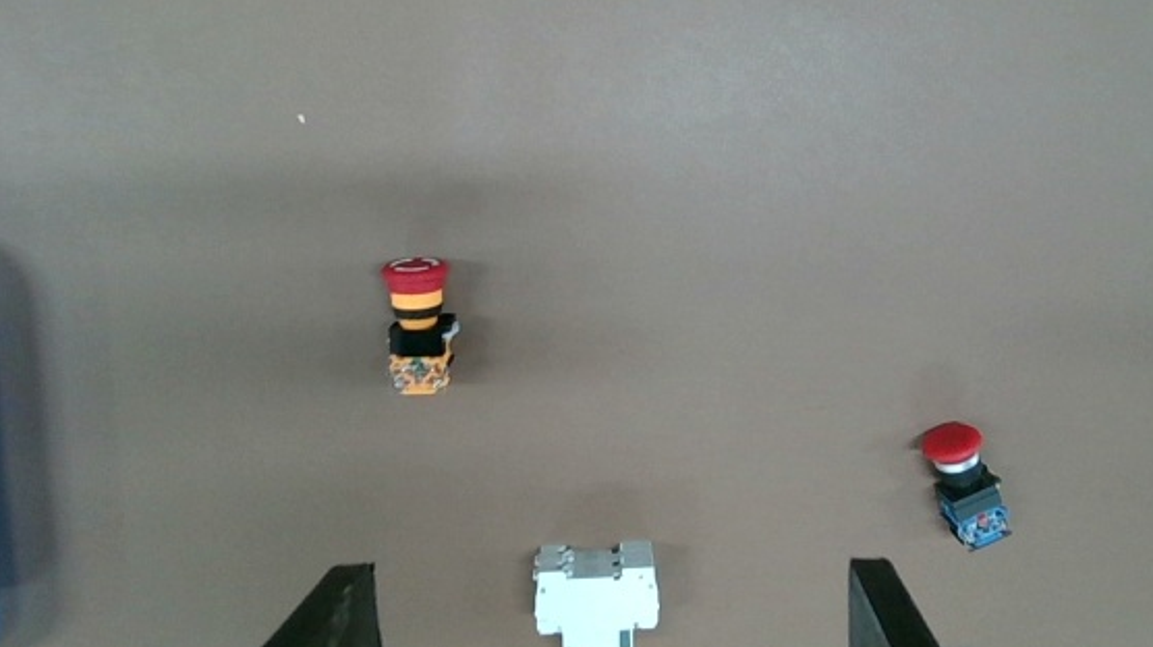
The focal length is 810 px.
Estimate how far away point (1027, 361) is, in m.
0.538
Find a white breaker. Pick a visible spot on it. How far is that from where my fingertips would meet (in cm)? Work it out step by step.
Where the fingertips would meet: pixel (612, 575), depth: about 16.4 cm
White breaker: pixel (600, 596), depth: about 50.3 cm
Forward = object depth - fingertip depth = 50.3 - 16.4 = 33.9 cm
Right of the fingertips: about -3.0 cm
Down from the fingertips: about 13.7 cm
Total distance = sqrt(forward^2 + right^2 + down^2) = sqrt(33.9^2 + (-3.0)^2 + 13.7^2) = 36.7 cm
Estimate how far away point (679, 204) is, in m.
0.497
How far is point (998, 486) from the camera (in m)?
0.523
